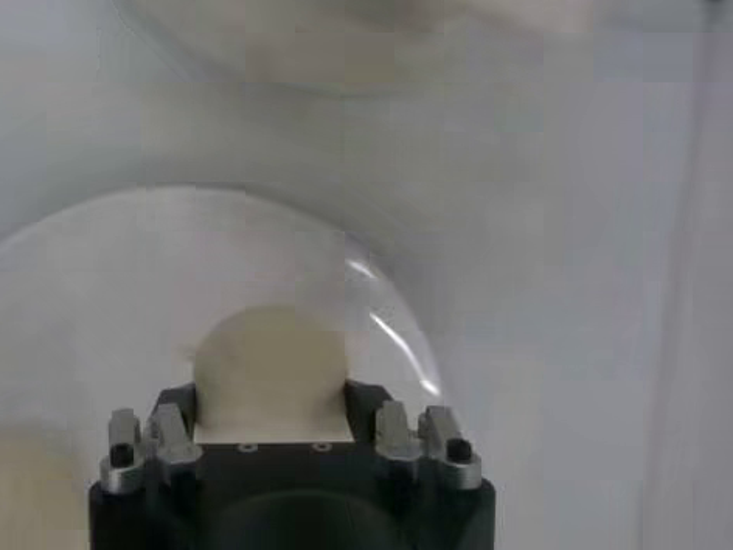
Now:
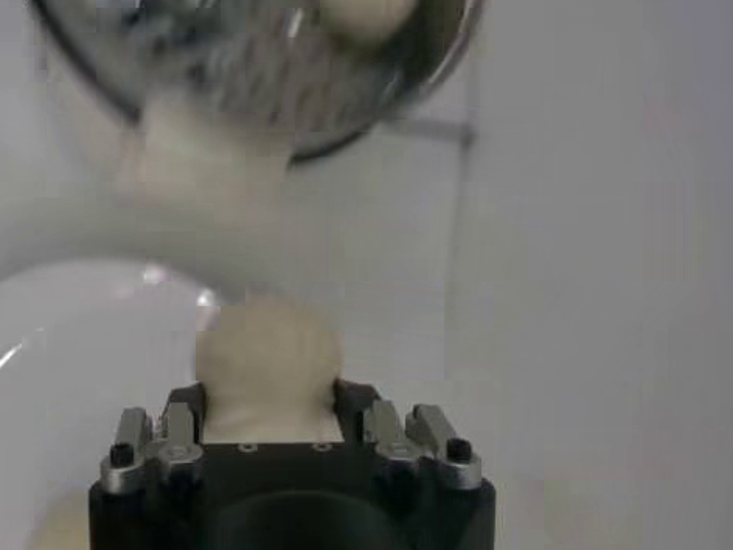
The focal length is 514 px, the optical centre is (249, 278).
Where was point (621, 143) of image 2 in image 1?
out of view
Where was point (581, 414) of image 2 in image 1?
out of view
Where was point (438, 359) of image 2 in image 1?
[661, 332]
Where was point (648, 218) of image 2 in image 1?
out of view
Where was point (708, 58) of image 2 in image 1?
out of view
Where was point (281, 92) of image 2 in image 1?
out of view
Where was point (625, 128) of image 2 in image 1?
out of view
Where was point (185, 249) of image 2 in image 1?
[296, 173]
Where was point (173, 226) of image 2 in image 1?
[277, 137]
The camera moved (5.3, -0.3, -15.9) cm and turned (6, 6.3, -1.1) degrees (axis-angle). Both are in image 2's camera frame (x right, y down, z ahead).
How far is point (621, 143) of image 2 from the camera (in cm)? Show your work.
Same point in image 1: out of view, so can't triangulate
Depth ≈ 43.7 cm
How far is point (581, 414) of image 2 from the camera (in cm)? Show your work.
Same point in image 1: out of view, so can't triangulate
Depth ≈ 42.1 cm
